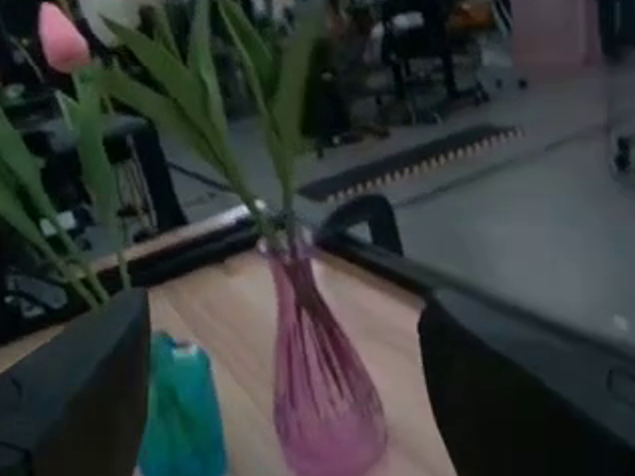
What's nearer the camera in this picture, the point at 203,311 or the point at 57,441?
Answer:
the point at 57,441
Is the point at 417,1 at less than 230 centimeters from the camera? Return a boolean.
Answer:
false
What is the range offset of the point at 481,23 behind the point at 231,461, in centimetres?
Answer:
461.6 centimeters
